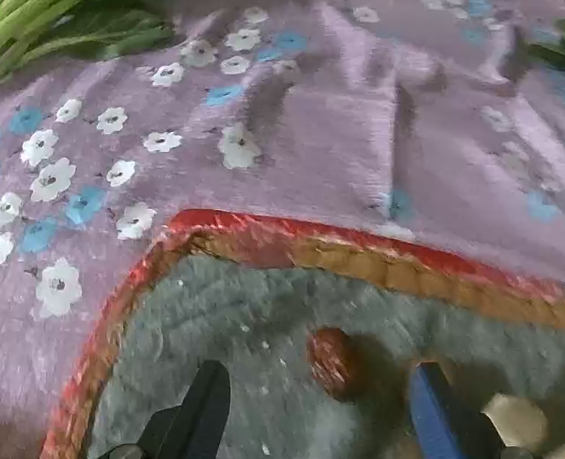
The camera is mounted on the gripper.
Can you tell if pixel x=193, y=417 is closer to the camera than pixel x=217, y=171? yes
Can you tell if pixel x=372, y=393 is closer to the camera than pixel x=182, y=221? yes
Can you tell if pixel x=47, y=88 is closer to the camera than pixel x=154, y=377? no
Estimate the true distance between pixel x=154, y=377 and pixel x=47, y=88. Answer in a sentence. The vector from pixel x=154, y=377 to pixel x=47, y=88 has a length of 0.196m.
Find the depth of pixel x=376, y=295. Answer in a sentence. The picture puts pixel x=376, y=295 at a depth of 0.179m.
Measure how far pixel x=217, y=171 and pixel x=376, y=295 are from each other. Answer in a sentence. The vector from pixel x=217, y=171 to pixel x=376, y=295 has a length of 0.097m.
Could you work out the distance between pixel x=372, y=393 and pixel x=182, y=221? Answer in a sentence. Pixel x=372, y=393 and pixel x=182, y=221 sit about 0.106m from each other.
